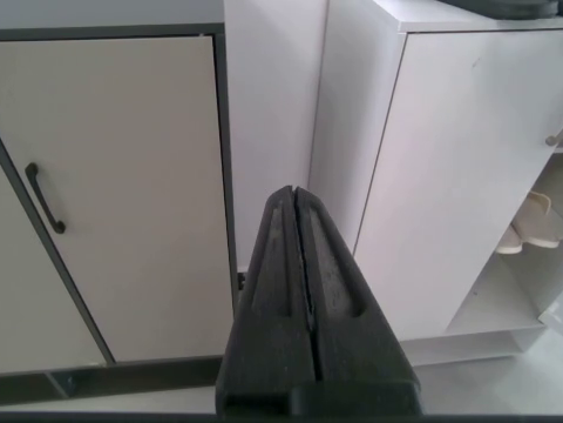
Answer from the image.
How far does pixel <67, 199> sit from the dark cabinet at <89, 176>, in centimeters?
Answer:
about 4.6 centimetres
Please tell me whether pixel <474, 169> or the dark cabinet at <89, 176> is farther from the camera.
Answer:
pixel <474, 169>
I'd like to know which is nearer the camera: pixel <67, 199> or pixel <156, 368>.
Answer:
pixel <67, 199>
